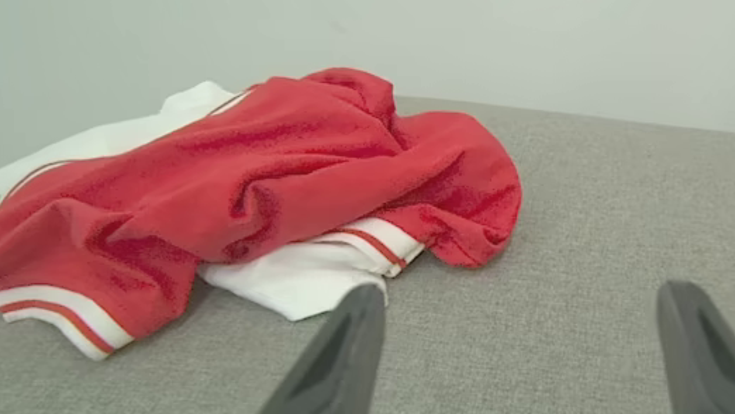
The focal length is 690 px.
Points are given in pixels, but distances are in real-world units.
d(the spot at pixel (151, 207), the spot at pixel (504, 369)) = 142 mm
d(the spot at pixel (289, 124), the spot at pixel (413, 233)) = 72 mm
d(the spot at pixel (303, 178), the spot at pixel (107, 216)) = 72 mm
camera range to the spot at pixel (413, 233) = 290 mm
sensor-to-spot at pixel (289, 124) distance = 312 mm
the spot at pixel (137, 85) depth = 806 mm
